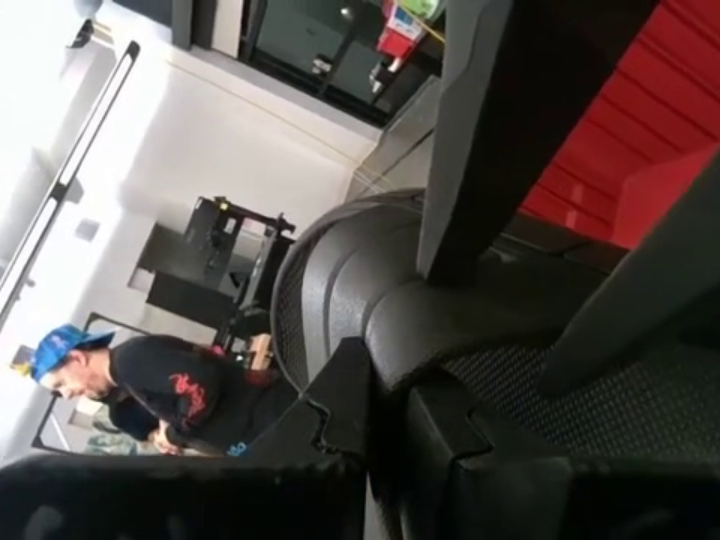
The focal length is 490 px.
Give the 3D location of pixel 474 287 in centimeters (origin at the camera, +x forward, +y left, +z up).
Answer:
(11.2, -2.6, -0.4)

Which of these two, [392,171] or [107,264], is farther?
[392,171]

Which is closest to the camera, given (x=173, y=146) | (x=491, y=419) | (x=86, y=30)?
(x=491, y=419)

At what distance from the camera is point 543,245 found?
0.424ft

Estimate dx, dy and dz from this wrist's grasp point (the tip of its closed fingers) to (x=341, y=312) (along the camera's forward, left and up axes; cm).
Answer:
(2.1, 0.9, 0.9)

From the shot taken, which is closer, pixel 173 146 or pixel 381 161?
pixel 173 146

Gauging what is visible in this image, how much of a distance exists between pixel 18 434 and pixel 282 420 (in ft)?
13.593

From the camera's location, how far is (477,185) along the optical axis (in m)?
0.102

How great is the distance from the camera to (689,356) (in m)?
0.100

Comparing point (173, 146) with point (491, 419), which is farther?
point (173, 146)

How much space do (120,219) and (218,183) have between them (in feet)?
3.122

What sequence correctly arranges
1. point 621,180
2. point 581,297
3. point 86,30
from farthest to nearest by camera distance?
point 86,30, point 621,180, point 581,297

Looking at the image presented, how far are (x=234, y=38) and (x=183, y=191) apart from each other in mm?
1639

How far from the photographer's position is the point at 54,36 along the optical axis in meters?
3.335

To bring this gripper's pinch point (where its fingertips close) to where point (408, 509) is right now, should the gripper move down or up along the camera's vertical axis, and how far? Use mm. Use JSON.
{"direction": "down", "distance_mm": 19}

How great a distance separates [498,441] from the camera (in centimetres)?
6.2

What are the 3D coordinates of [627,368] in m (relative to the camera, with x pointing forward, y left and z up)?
(0.100, -0.054, -0.020)

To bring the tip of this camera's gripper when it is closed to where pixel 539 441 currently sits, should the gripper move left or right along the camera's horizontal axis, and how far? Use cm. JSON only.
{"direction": "right", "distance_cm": 2.0}

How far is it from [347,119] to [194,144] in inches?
67.24

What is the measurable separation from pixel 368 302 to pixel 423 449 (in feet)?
0.175

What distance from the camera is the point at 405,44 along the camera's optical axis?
237.7 cm

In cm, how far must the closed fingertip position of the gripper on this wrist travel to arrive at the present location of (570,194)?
51.3

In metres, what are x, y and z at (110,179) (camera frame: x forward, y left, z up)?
(4.076, 2.170, 0.788)

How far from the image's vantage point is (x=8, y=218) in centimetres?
339.5

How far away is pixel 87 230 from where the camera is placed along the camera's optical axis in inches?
154.04

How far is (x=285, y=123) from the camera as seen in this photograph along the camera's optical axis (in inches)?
195.49

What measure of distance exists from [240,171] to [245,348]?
81.53 inches
